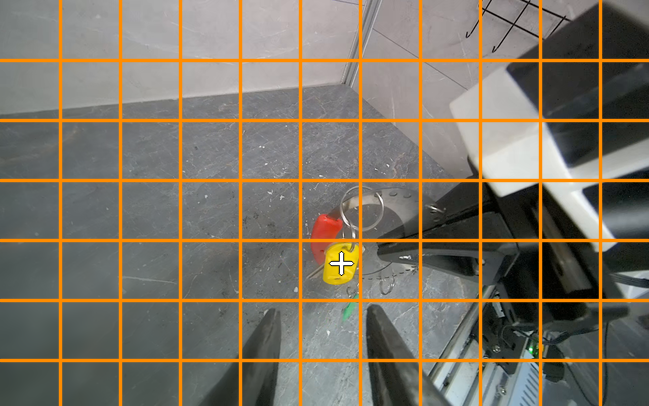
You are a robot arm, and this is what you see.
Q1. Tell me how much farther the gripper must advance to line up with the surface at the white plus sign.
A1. about 52 millimetres

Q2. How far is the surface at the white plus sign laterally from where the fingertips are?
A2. right: 13 millimetres

